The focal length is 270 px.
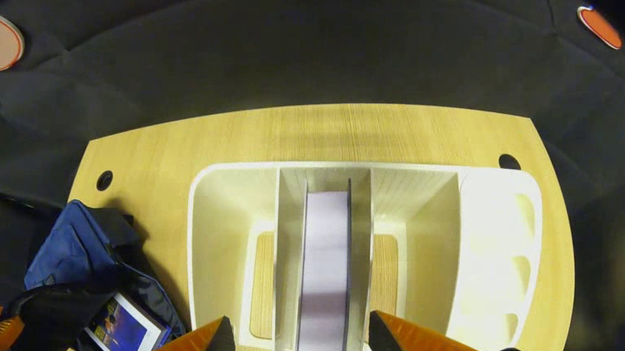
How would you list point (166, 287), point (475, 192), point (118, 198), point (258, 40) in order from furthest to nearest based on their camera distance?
point (118, 198) → point (166, 287) → point (258, 40) → point (475, 192)

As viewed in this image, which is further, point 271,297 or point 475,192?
point 271,297

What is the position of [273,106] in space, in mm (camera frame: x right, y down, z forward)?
(-63, -141, 461)

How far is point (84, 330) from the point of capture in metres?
0.251

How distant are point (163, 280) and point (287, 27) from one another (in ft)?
1.465

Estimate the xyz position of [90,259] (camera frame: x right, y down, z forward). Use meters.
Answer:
(-0.322, 0.121, 0.277)

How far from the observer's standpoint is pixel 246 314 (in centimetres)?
33.0

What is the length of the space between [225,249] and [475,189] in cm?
28.8

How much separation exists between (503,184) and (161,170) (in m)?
0.513

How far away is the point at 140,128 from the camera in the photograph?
492 mm

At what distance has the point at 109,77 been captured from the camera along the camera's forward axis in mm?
303

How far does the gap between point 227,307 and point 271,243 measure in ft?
0.404

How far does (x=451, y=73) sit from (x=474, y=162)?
0.581 ft

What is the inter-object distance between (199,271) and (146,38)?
1.066 ft

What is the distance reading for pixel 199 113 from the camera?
466 millimetres

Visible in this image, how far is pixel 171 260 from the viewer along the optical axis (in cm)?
37.2

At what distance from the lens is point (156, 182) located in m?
0.438

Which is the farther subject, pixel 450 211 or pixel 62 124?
pixel 62 124

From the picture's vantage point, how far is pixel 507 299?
0.191 meters

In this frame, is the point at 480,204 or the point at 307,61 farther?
the point at 307,61

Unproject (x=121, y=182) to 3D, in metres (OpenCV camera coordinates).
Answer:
(-0.375, -0.004, 0.445)

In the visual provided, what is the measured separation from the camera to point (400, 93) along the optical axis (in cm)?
40.3

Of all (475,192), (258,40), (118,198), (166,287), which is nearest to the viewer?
(475,192)
